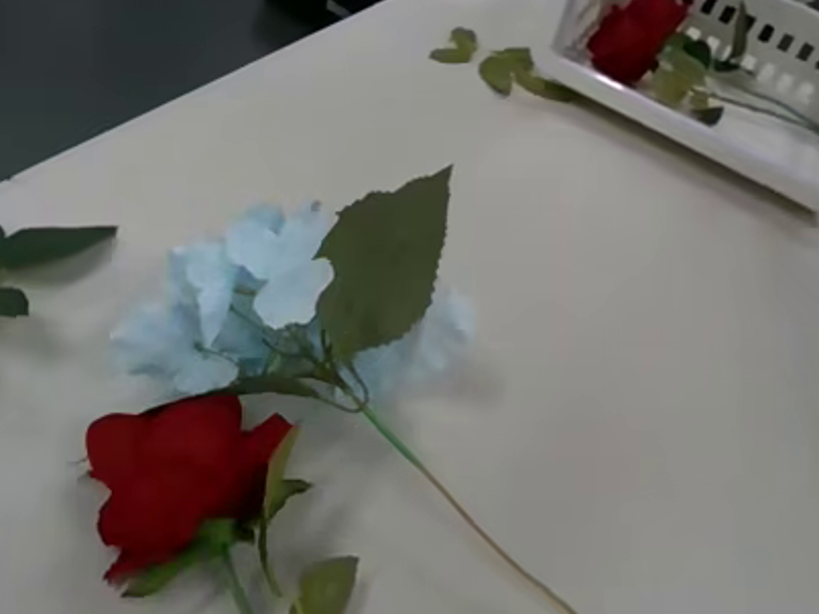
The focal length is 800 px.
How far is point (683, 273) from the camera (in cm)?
64.5
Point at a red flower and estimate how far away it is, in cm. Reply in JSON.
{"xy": [624, 45], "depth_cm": 81.3}
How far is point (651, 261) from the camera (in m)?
0.64
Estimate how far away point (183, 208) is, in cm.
52.4
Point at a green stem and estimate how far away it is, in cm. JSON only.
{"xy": [236, 586], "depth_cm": 36.0}
